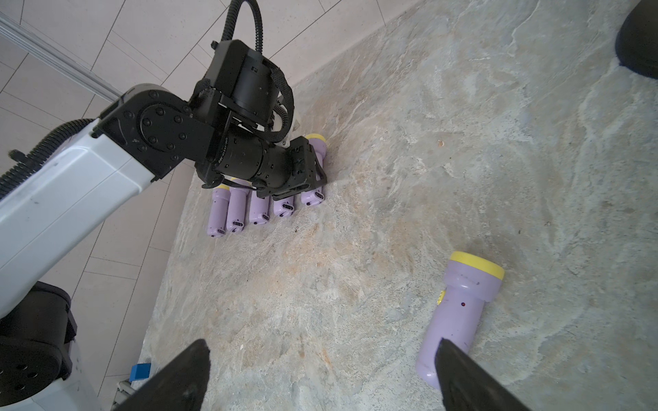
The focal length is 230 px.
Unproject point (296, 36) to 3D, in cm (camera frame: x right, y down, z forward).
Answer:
(-5.0, -38.2, 51.9)

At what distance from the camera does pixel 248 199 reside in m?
0.54

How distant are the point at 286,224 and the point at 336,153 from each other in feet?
0.52

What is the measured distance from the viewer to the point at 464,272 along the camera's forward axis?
22.0 centimetres

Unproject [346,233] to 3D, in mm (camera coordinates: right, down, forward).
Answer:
(43, 23, 359)

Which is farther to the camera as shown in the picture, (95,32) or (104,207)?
(95,32)

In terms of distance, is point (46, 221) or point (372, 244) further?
point (372, 244)

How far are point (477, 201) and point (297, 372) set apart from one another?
0.32 meters

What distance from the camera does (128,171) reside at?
0.21 m

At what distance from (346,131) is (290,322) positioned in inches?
12.88

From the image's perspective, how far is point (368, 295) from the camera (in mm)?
309

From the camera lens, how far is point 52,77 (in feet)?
1.97

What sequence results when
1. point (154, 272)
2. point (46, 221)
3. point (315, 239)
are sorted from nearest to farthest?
point (46, 221), point (315, 239), point (154, 272)

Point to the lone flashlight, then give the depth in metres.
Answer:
(460, 309), 0.218 metres

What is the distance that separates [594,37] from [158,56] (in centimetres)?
80.1

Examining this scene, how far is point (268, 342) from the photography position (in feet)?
1.26

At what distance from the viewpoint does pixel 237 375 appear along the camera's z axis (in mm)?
399

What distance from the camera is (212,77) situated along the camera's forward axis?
0.24m
